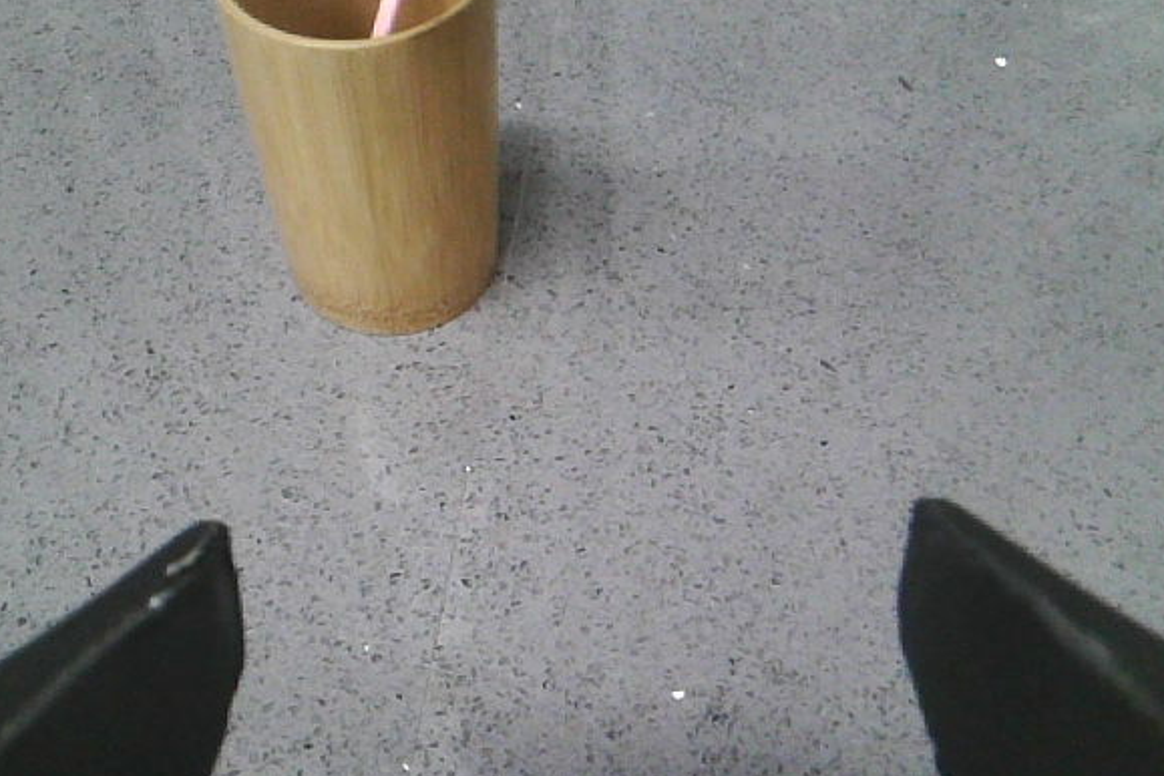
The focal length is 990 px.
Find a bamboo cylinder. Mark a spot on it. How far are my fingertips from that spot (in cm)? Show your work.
Where the fingertips would meet: pixel (589, 585), depth ~ 11.7 cm
Bamboo cylinder: pixel (376, 131), depth ~ 27.8 cm
Forward = object depth - fingertip depth = 27.8 - 11.7 = 16.1 cm
Right of the fingertips ~ -5.6 cm
Down from the fingertips ~ -8.3 cm
Distance = sqrt(forward**2 + right**2 + down**2) = sqrt(16.1**2 + (-5.6)**2 + (-8.3)**2) = 19.0 cm
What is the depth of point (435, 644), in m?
0.29
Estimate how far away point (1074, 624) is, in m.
0.09
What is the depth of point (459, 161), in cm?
30.4
